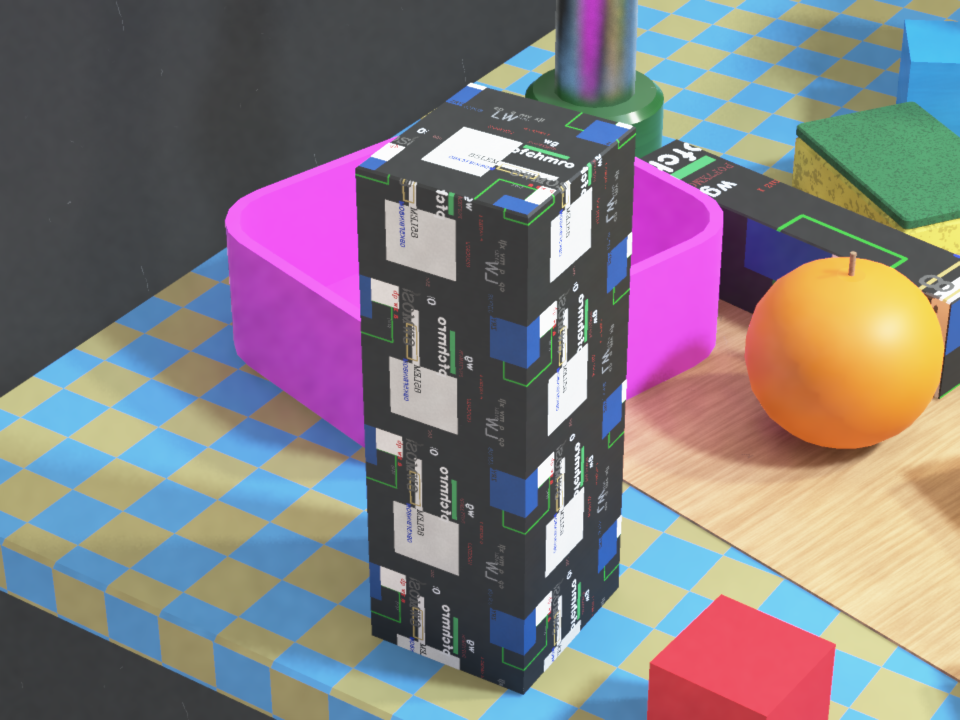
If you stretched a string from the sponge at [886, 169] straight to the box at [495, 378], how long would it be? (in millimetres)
390

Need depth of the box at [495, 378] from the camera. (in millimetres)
780

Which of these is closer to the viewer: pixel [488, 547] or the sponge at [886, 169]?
pixel [488, 547]

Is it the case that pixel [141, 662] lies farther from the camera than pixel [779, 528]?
yes

